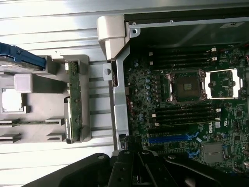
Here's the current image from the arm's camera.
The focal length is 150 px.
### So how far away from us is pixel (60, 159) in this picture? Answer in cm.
roughly 37.3 centimeters

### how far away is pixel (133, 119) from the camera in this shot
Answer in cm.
roughly 35.3 centimeters

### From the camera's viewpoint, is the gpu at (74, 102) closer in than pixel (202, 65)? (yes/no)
yes

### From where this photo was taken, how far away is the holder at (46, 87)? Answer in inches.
roughly 10.9 inches

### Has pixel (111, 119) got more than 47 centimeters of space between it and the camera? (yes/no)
no

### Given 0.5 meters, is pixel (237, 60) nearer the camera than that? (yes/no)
yes

